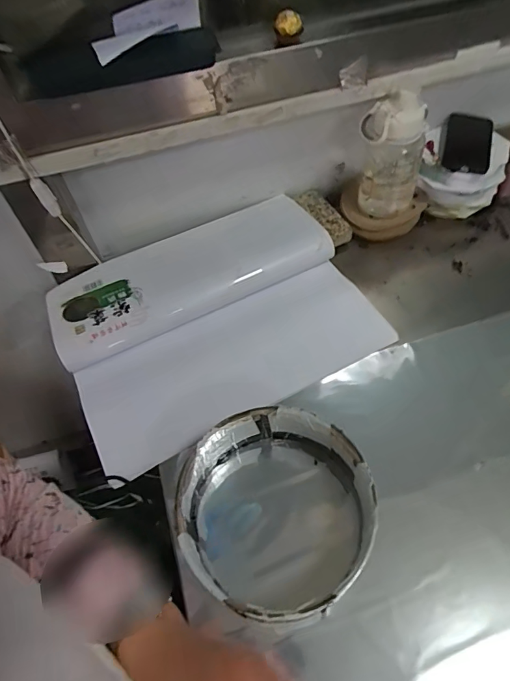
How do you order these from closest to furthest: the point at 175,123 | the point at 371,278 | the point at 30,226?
the point at 175,123 < the point at 30,226 < the point at 371,278

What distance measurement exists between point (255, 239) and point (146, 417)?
0.32m

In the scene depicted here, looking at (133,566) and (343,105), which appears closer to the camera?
(133,566)

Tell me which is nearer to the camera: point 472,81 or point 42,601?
point 42,601

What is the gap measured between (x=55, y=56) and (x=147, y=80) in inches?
5.08

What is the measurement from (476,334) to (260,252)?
0.34 meters

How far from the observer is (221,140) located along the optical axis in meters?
0.64

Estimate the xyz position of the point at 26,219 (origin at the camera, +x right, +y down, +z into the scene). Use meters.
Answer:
(-0.332, -0.176, 0.642)

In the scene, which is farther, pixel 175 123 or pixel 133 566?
pixel 175 123

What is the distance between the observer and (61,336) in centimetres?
63.6

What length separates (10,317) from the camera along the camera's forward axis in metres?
0.79

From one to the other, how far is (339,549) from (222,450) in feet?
0.64

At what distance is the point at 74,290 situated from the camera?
696mm

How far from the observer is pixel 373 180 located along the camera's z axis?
0.74 metres

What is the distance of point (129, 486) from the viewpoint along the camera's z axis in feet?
1.85

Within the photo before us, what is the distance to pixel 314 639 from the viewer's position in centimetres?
46.2

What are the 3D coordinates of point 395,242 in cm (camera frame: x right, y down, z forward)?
(24.5, -17.1, 76.9)

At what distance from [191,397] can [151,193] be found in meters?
0.33

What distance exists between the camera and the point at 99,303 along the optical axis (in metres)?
0.66

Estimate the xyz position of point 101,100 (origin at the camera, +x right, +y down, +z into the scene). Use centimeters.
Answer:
(-18.7, -29.2, 53.8)

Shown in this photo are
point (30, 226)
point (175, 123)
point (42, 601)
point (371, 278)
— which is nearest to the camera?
point (42, 601)

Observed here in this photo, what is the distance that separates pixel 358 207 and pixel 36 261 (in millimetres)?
553

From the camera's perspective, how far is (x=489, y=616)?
1.510ft
